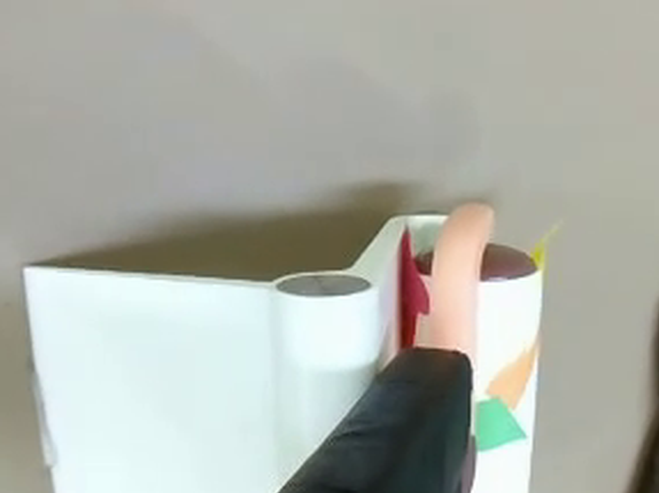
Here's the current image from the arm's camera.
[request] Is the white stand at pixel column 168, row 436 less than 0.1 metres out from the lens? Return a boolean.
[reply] False
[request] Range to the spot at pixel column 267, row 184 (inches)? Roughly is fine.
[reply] About 11 inches.
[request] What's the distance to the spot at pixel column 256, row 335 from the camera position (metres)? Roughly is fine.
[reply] About 0.21 metres.
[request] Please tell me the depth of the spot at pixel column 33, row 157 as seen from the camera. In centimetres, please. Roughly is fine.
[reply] About 23 centimetres.
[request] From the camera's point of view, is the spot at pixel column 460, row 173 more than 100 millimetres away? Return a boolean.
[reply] True
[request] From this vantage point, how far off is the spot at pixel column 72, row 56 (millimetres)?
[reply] About 233 millimetres.
